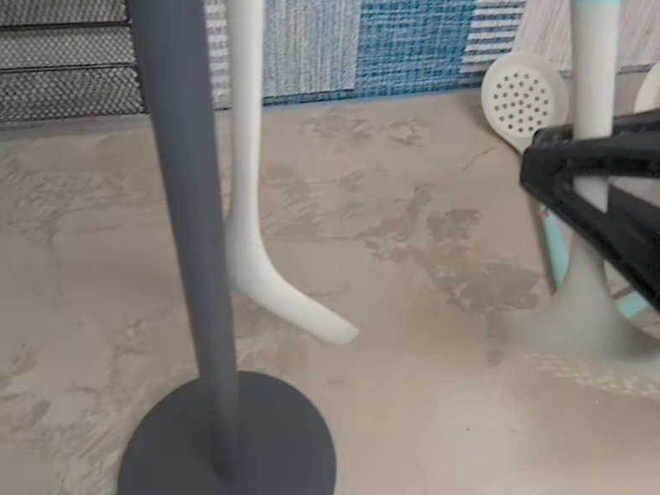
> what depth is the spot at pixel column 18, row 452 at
15.0 inches
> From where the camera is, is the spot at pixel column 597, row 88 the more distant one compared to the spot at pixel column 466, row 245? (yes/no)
no
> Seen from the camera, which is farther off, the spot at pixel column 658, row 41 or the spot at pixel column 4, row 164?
the spot at pixel column 658, row 41
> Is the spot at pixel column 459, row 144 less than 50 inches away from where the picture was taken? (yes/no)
yes
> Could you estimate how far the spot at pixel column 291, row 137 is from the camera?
23.8 inches
